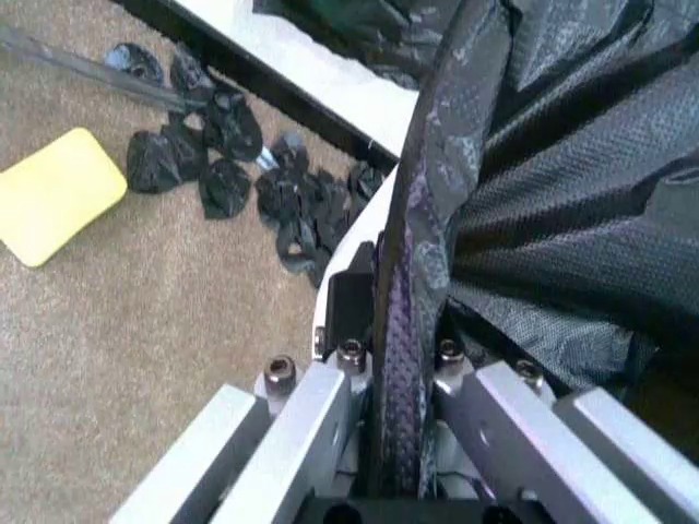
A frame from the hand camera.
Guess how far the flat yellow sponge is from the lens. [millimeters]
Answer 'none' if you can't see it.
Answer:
355 millimetres
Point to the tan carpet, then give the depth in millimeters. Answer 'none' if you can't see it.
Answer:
[131, 329], 401 millimetres
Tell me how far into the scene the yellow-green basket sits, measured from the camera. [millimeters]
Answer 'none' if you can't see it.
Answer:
none
